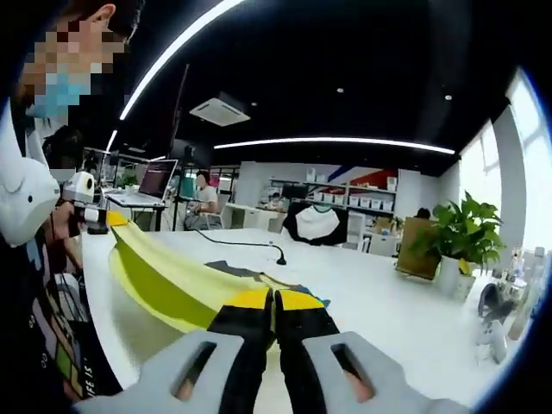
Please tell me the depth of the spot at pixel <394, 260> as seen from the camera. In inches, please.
34.4 in
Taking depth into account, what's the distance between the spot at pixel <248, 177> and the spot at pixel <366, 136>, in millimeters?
4402 mm
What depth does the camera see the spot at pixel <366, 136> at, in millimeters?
3346 mm
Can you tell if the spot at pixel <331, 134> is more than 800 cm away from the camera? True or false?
false
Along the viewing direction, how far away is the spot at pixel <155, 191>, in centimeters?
85.5 cm
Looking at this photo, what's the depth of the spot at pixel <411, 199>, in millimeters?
3937 mm
